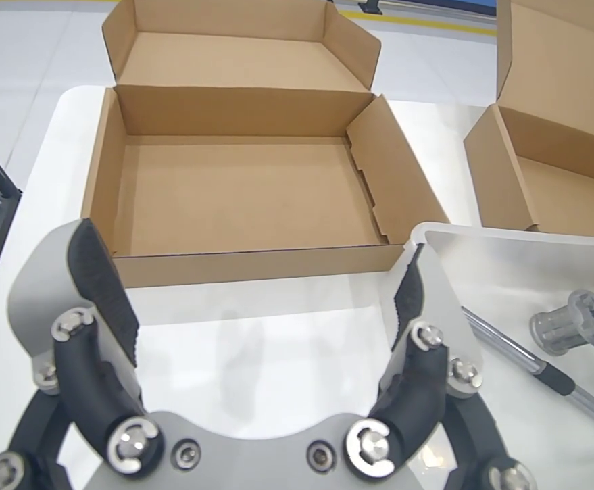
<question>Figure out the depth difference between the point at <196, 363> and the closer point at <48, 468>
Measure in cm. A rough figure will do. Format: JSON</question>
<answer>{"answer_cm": 20}</answer>
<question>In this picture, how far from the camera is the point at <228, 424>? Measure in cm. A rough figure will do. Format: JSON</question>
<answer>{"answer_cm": 25}</answer>
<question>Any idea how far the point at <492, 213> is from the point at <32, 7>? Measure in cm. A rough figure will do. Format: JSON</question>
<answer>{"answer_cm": 214}</answer>
